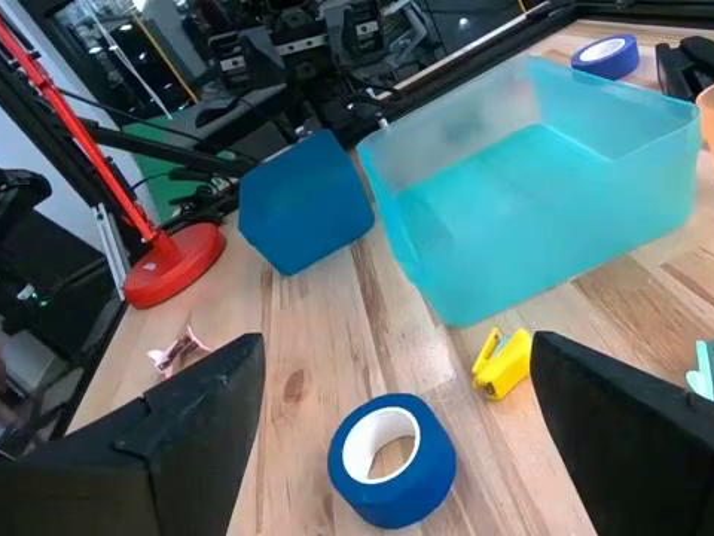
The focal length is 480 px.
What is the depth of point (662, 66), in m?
0.401
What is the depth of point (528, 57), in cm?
44.4
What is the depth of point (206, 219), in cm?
73.6
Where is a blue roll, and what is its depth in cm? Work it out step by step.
Position in the image: (396, 499)
Endpoints: (342, 495), (442, 428)
Size in pixels = √((442 - 342)² + (495 - 428)²) = 120 px
Real size ≈ 6.0 cm
Distance = focal length × real size / size in pixels = 480 × 6.0 / 120 = 24.0 cm
